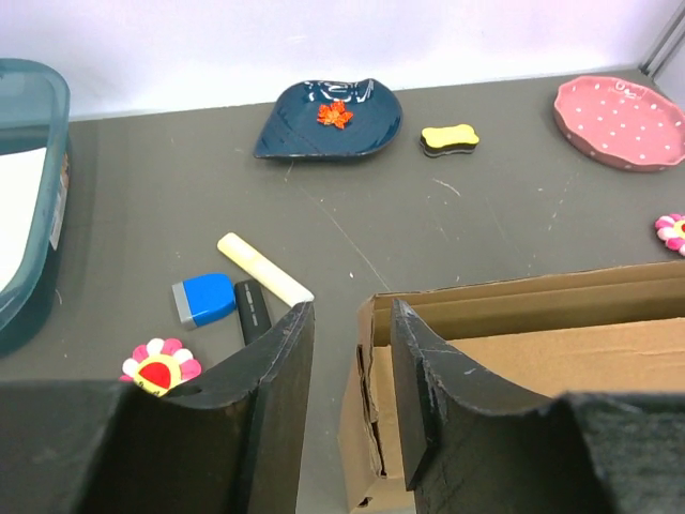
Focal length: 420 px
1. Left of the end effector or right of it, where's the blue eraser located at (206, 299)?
Easy: left.
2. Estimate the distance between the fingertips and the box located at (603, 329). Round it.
About 0.15 m.
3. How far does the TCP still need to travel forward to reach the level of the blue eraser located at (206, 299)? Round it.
Something like 0.14 m.
